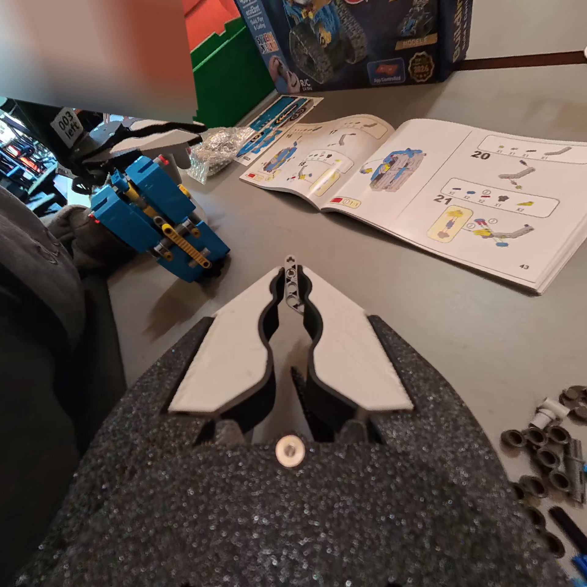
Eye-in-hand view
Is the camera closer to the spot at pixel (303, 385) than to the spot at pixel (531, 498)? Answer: No.
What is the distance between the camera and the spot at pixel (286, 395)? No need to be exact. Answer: 18 centimeters from the camera.
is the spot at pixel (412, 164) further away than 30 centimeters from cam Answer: No.
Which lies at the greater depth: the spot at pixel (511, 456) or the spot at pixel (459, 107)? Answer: I think the spot at pixel (459, 107).
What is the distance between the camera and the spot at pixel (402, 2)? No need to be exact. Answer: Depth: 25 centimeters.
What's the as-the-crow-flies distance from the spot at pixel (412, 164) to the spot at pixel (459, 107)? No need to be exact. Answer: Somewhere around 10 centimeters.
